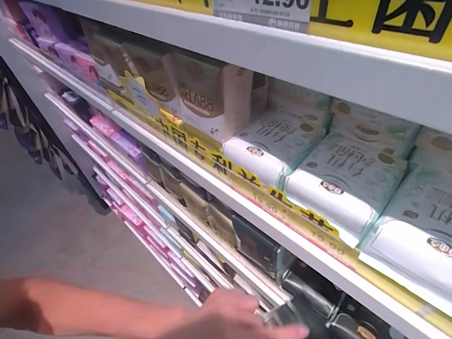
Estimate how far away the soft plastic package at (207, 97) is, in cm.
32.5
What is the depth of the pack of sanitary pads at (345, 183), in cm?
28.1
